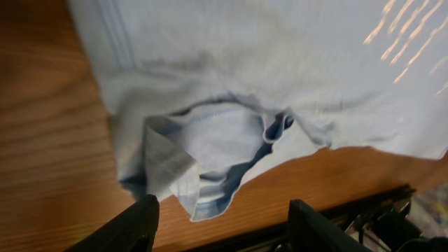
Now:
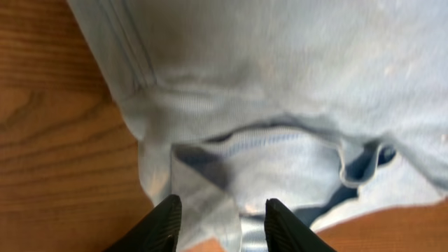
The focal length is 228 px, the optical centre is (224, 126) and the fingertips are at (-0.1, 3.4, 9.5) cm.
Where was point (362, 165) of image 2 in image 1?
[274, 130]
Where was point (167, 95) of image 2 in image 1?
[144, 77]
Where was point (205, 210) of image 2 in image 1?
[177, 171]
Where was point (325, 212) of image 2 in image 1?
[251, 166]
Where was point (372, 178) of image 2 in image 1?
[280, 138]
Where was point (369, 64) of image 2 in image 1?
[280, 60]
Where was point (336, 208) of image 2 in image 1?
[258, 162]
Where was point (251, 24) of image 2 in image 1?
[209, 27]
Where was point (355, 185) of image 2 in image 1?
[271, 142]
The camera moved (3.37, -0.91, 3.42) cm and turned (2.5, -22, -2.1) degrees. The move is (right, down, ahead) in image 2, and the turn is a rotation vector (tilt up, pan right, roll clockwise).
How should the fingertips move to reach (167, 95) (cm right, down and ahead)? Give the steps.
In image 1: (144, 77)
Lens distortion: small
With the camera's turn undone = (144, 77) rotated by (-2.5, 22, 2.1) degrees = (236, 89)
Parallax in x = 236 - 167 = 69 px
Pixels from centre = 236 - 224 = 12 px
Depth = (focal length * move right - pixels from centre * move ahead) / parallax = (228 * 3.37 - 12 * 3.42) / 69 = (768.36 - 41.04) / 69 = 727.32 / 69 = 10.5 cm
Right of the camera = (x - centre x) * depth / focal length = (167 - 224) * 10.5 / 228 = -2.6 cm
Down from the camera = (y - centre y) * depth / focal length = (95 - 126) * 10.5 / 228 = -1.4 cm
From the fingertips = (right, down, depth) - fingertips = (-2.6, -1.4, 10.5) - (-0.1, 3.4, 9.5) = (-2.5, -4.8, 1.0) cm
Would the fingertips close on that exact spot? no
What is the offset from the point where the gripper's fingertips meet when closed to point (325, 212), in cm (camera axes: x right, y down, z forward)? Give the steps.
In image 1: (251, 166)
Lens distortion: small
With the camera's turn undone = (251, 166) rotated by (-2.5, 22, 2.1) degrees = (348, 185)
Parallax in y = 185 - 212 = -27 px
Pixels from centre = 185 - 126 = 59 px
Depth = (focal length * move down - pixels from centre * move ahead) / parallax = (228 * (-0.91) - 59 * 3.42) / (-27) = (-207.48 - 201.78) / (-27) = -409.26 / (-27) = 15.2 cm
Right of the camera = (x - centre x) * depth / focal length = (325 - 224) * 15.2 / 228 = 6.7 cm
Down from the camera = (y - centre y) * depth / focal length = (212 - 126) * 15.2 / 228 = 5.7 cm
From the fingertips = (right, down, depth) - fingertips = (6.7, 5.7, 15.2) - (-0.1, 3.4, 9.5) = (6.8, 2.3, 5.7) cm
Would the fingertips close on that exact spot? no
